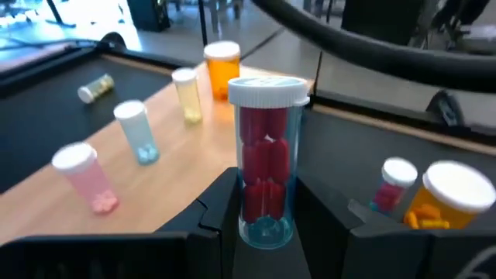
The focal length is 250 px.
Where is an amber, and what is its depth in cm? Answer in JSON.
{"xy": [222, 68], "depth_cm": 31.2}
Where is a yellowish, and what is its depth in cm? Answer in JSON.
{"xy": [186, 94], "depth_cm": 28.2}
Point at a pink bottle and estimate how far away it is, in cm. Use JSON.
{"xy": [82, 179], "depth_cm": 18.9}
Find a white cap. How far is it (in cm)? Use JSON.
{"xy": [268, 92], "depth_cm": 7.7}
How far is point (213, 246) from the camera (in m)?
0.04
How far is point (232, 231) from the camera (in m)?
0.06
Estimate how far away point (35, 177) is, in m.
0.25
